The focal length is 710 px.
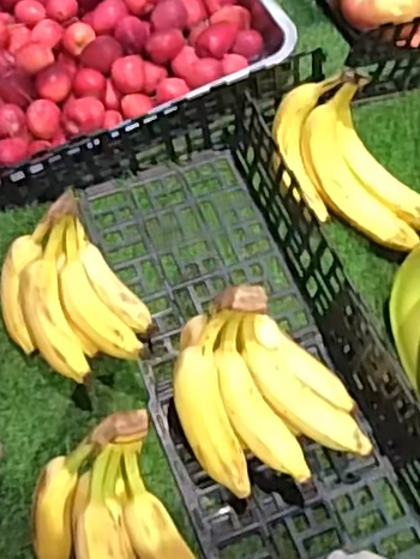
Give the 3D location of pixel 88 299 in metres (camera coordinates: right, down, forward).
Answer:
(-0.116, 0.018, 0.678)

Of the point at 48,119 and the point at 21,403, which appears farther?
the point at 48,119

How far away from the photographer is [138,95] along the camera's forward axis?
804 mm

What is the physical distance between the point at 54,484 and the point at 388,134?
53.3cm

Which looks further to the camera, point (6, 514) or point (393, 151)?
point (393, 151)

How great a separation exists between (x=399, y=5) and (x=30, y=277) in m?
0.52

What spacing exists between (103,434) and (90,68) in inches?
16.44

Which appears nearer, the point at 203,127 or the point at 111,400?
the point at 111,400

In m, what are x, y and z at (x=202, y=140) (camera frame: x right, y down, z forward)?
(-0.009, -0.158, 0.803)

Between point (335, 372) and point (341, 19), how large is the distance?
433mm

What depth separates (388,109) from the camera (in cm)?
85.8

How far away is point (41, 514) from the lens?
2.028 ft

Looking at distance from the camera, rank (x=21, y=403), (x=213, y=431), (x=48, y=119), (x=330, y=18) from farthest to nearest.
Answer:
(x=330, y=18), (x=48, y=119), (x=21, y=403), (x=213, y=431)

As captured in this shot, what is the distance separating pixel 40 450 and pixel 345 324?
30.5 centimetres

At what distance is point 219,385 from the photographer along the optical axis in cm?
63.3

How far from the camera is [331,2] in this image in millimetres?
887

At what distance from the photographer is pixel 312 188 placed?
2.556 feet

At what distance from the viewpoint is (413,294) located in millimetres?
717

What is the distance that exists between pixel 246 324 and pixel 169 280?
0.14m

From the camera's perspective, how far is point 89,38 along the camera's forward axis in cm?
81.4

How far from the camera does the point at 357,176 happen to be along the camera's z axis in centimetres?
77.6

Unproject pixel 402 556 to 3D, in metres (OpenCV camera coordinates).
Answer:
(0.162, 0.234, 0.673)

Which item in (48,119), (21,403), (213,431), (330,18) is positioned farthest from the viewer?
(330,18)
